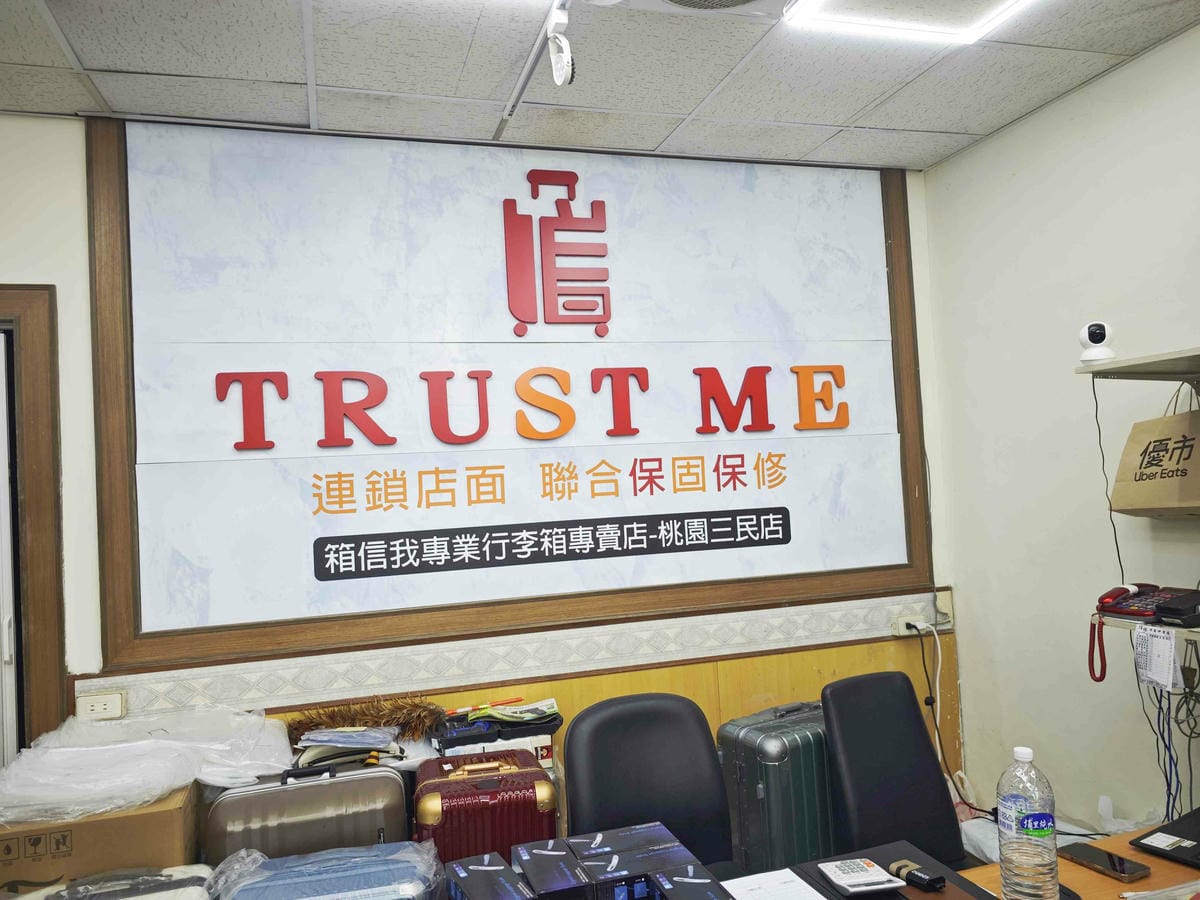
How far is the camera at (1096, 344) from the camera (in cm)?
217.0
